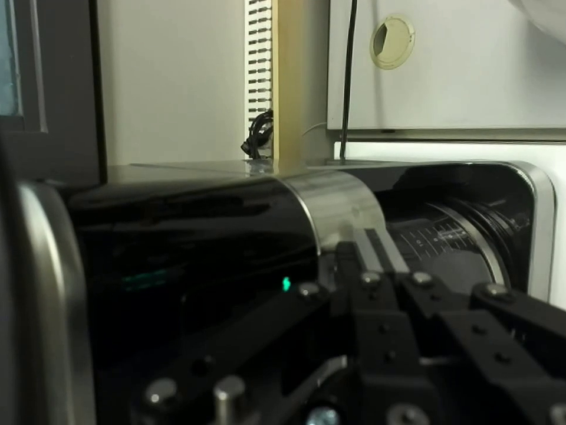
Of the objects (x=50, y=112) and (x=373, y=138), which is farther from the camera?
(x=373, y=138)

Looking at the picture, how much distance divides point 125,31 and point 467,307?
0.498 m

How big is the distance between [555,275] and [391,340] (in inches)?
12.68

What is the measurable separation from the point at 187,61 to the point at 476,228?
401 mm

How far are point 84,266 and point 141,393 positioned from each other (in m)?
0.041

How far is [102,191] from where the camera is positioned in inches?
5.14

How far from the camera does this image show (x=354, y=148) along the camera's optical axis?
500 mm

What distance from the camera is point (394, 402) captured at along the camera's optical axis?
2.94 inches

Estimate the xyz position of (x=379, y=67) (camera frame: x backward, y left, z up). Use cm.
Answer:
(-61.1, -13.7, 20.5)

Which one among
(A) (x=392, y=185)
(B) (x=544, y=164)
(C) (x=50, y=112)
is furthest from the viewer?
(C) (x=50, y=112)

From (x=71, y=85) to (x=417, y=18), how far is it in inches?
17.12

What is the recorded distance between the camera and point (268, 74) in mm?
562

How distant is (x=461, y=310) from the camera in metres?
0.107

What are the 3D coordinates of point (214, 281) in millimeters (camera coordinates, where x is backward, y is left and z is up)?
(-135, 21, -21)

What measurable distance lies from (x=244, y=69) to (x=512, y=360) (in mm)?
560

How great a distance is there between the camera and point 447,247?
30.4cm

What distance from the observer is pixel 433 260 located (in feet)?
0.953

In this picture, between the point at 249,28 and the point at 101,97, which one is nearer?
the point at 101,97

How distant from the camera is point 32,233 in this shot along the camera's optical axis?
0.367ft

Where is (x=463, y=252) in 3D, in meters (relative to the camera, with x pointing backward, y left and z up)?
(-0.308, -0.130, -0.029)

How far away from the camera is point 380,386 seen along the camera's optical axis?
7.9 centimetres

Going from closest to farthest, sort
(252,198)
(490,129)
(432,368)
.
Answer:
(432,368)
(252,198)
(490,129)

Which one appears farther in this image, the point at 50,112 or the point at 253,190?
the point at 50,112
